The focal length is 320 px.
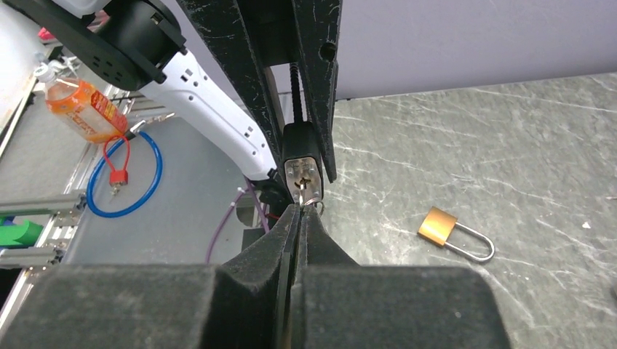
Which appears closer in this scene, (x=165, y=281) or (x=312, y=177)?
(x=165, y=281)

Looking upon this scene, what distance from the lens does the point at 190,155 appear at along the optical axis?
0.707 meters

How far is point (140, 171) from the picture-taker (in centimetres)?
70.4

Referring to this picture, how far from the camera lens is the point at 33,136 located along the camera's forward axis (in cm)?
216.5

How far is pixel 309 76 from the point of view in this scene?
0.488ft

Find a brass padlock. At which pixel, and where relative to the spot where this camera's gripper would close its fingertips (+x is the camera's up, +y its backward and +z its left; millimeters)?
(436, 226), offset (-69, -366, -206)

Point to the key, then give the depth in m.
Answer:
[302,195], 0.158 m

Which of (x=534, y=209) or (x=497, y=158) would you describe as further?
(x=497, y=158)

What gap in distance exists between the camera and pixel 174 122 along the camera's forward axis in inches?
30.48

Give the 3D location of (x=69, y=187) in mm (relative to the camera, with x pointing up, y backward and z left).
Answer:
(-34, -723, 566)

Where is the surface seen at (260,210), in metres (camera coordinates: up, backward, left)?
(-0.068, -0.579, 0.098)

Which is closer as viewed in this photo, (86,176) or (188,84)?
(188,84)

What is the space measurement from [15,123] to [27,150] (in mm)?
324

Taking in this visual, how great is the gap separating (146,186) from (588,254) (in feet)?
2.657

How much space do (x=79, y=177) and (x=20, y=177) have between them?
179.1 centimetres

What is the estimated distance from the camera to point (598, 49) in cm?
63.8

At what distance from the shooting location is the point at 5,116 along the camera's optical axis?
2.222 metres

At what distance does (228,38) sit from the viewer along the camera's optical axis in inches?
5.11

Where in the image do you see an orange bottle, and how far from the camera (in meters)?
(80, 109), 0.670 meters

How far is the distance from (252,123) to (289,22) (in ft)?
0.949
